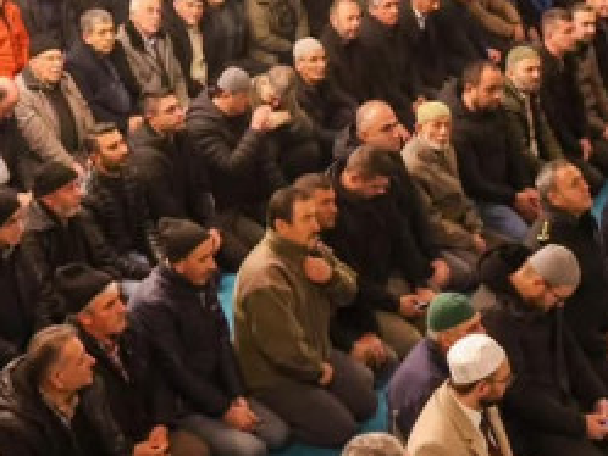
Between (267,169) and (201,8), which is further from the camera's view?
(201,8)

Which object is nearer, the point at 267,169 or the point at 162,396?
the point at 162,396

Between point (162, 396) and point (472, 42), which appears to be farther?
point (472, 42)

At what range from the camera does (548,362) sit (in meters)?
5.86

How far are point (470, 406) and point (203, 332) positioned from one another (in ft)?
4.21

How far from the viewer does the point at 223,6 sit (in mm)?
10553

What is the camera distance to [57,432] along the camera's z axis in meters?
5.18

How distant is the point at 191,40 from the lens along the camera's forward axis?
10.1 metres

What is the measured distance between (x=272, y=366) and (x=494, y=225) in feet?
7.37

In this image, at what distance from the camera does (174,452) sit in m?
5.92

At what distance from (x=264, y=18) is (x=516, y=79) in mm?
2718

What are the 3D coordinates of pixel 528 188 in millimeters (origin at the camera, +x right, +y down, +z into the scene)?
(1145, -200, 8346)

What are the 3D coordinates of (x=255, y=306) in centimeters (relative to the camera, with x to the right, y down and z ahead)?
(-19, 30, 616)

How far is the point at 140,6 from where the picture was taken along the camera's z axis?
31.2ft

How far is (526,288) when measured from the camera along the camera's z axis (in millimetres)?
5692

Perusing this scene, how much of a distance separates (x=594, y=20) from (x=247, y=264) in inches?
155

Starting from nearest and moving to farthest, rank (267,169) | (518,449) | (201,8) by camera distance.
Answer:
1. (518,449)
2. (267,169)
3. (201,8)

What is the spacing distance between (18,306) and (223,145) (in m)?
1.93

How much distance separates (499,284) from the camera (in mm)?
5833

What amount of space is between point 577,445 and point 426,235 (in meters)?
1.59

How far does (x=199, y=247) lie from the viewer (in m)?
5.80

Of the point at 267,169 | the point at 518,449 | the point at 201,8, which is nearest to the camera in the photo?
the point at 518,449

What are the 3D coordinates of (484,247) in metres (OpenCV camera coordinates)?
(0.84, 0.09, 7.62)
